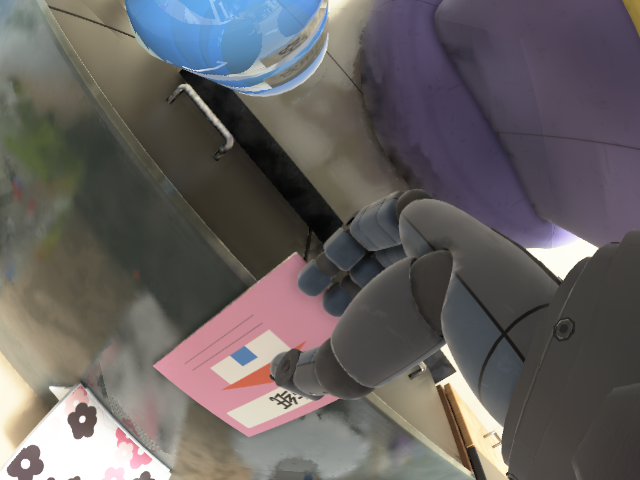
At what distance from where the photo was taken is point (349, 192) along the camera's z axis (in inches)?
20.87

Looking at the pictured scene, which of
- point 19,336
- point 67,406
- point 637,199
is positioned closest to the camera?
point 637,199

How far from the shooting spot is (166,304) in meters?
0.214

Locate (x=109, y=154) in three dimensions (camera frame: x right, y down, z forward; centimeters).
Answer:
(-15.5, -6.3, 17.3)

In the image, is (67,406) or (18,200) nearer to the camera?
(18,200)

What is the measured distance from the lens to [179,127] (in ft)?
0.975

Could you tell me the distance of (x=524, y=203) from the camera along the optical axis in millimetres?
327

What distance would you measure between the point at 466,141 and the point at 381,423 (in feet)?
1.069

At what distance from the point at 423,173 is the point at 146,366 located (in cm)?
39.2

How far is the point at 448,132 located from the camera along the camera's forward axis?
30.3 cm

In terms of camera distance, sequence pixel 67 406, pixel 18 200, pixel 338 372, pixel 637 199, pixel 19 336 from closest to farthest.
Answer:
pixel 338 372 → pixel 637 199 → pixel 18 200 → pixel 67 406 → pixel 19 336

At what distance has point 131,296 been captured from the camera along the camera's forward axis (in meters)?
0.213

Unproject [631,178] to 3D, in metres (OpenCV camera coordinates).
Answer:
(0.223, -0.044, 0.123)

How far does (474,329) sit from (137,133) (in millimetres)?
274

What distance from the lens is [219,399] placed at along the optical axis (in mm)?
245

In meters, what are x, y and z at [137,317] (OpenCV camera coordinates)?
(-0.161, 0.068, 0.221)

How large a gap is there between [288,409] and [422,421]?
23.9 cm

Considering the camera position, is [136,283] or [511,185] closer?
[136,283]

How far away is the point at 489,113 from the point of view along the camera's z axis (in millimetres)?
280

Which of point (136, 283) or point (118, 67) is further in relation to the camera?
point (118, 67)

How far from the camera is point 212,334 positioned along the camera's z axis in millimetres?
217

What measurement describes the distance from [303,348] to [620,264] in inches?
8.41

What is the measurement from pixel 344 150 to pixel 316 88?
12.2 centimetres
